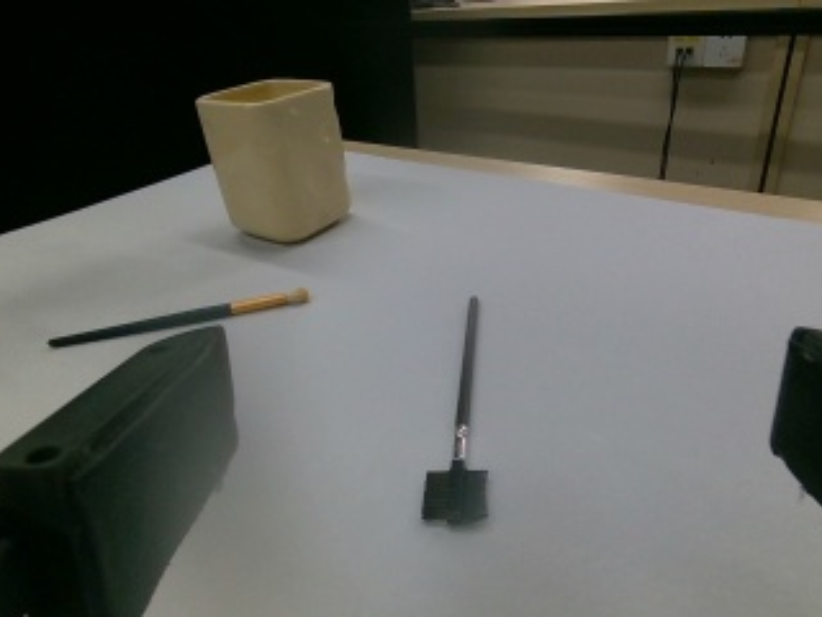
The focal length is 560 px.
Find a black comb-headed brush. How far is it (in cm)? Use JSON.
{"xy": [453, 502], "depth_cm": 21.5}
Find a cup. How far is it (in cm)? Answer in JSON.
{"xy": [268, 122], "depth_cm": 38.8}
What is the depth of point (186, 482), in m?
0.078
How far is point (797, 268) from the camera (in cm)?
34.5
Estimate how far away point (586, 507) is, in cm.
21.1
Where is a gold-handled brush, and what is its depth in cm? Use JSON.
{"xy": [260, 302], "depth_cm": 35.7}
